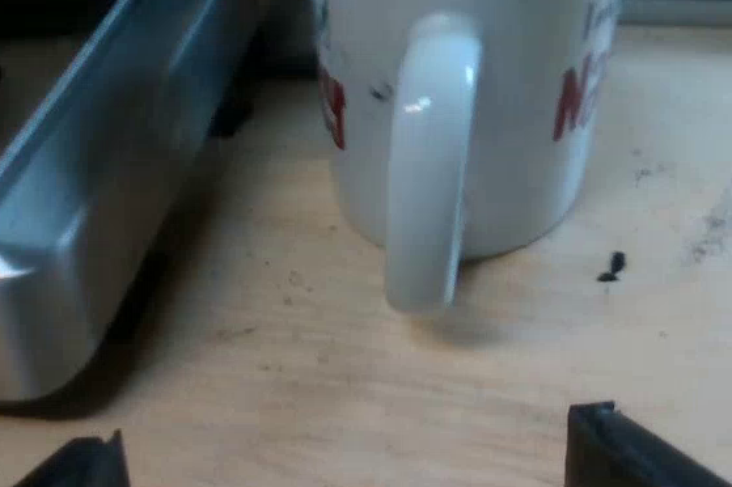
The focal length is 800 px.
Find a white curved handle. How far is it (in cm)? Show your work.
Position in the image: (439, 73)
Endpoints: (413, 313), (445, 14)
Span in pixels = √((445 - 413)² + (313 - 14)²) = 301 px
Actual span ≈ 6.9 cm
Depth = focal length × actual span / span in pixels = 800 × 6.9 / 301 = 18.3 cm
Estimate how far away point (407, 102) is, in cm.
16.8
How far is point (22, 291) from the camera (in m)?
0.190
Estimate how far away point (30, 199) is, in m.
0.199
